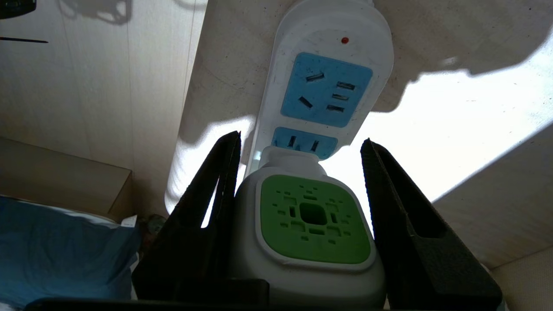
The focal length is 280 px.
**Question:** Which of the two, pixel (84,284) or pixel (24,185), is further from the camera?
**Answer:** pixel (24,185)

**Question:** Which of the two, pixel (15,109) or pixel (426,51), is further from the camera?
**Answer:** pixel (15,109)

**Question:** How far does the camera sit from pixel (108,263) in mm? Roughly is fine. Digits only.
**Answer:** 1068

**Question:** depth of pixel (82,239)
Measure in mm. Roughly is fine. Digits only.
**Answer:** 1093

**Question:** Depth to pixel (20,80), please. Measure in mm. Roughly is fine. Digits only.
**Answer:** 1122

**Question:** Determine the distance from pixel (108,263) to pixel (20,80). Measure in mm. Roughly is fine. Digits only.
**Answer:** 813

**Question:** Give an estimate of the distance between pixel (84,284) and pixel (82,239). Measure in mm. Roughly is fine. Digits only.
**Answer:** 173

